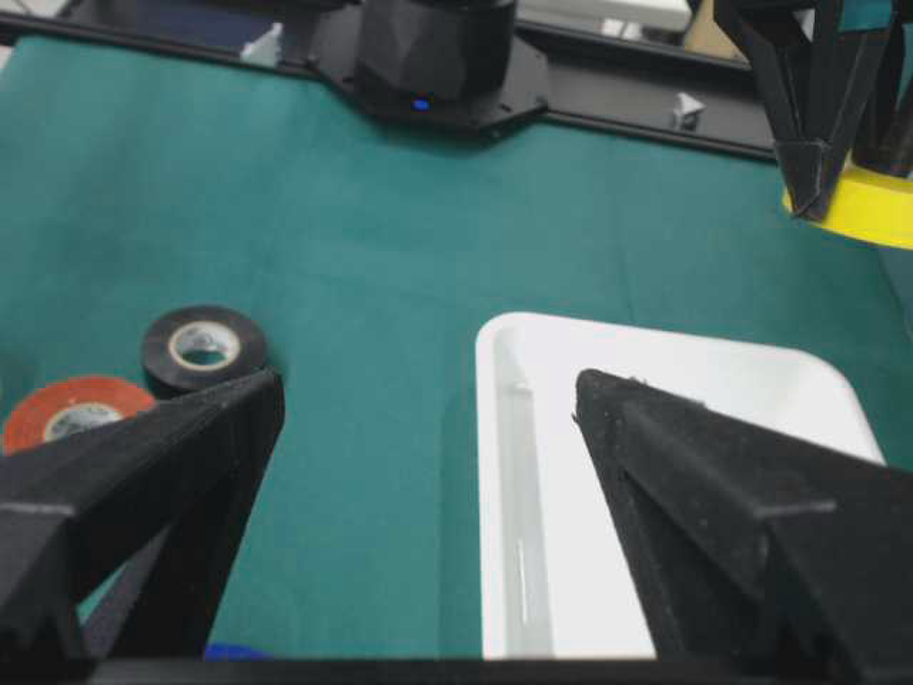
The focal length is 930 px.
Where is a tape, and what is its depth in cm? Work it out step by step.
Pixel: (204, 346)
Opposite edges: (143, 361), (261, 331)
Apparent size = √((261 − 143)² + (361 − 331)²) = 122 px
Physical size ≈ 6.3 cm
Distance from the camera = focal length × physical size ÷ apparent size = 930 × 6.3 ÷ 122 = 48.0 cm
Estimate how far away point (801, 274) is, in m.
0.67
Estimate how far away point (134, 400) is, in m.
0.45
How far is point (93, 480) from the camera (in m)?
0.10
